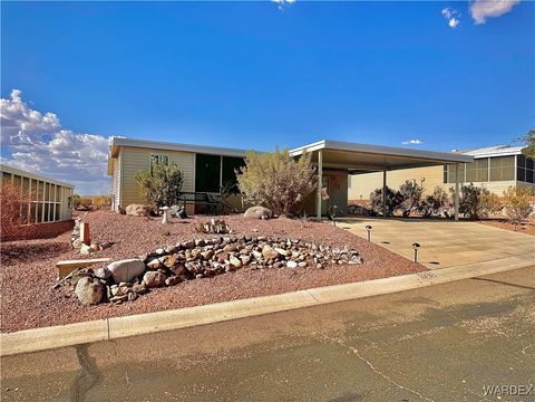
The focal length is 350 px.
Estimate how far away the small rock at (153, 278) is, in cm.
577.7
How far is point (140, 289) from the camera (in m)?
5.537
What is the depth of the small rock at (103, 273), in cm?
553.9
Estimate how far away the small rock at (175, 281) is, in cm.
592.2
